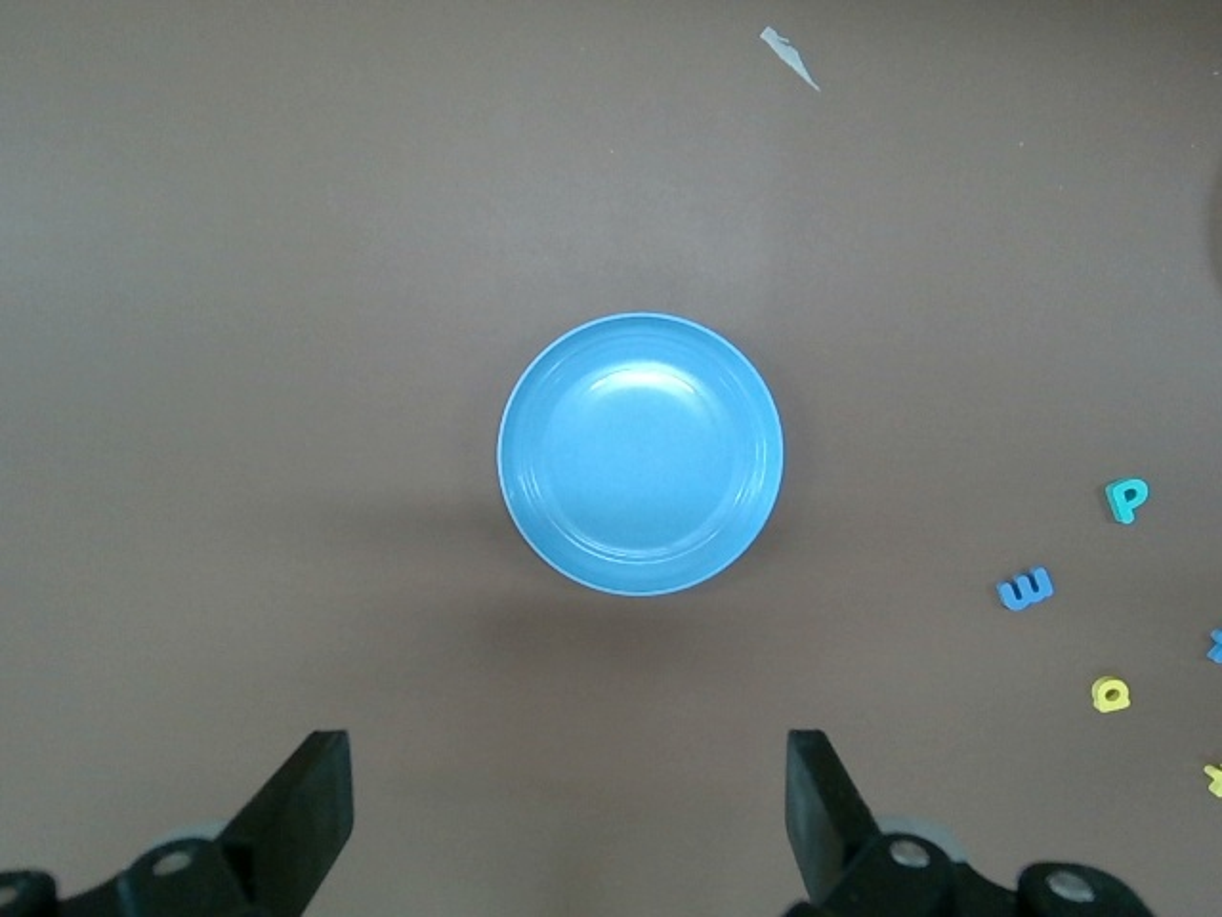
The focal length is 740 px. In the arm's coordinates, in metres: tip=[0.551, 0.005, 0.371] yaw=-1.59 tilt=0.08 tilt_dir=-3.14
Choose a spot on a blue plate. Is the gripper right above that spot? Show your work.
Blue plate: pixel (638, 449)
Where the gripper would land: (601, 467)
Error right in the picture ≈ 0.027 m
Error up in the picture ≈ 0.012 m
Picture right, in the arm's axes = (cos(yaw), sin(yaw)) = (cos(-1.59), sin(-1.59)) = (-0.019, -1.000)
Picture up, in the arm's axes = (-sin(yaw), cos(yaw)) = (1.000, -0.019)
Move = error right × picture right + error up × picture up = 0.027 × (-0.019, -1.000) + 0.012 × (1.000, -0.019) = (0.011, -0.027) m
Goal = tip + move = (0.551, 0.005) + (0.011, -0.027) = (0.562, -0.022) m
Distance to move = √(0.011² + (-0.027)²) = 0.029 m
Lined up (within 0.02 m)? 0.029 ≥ 0.02, so no
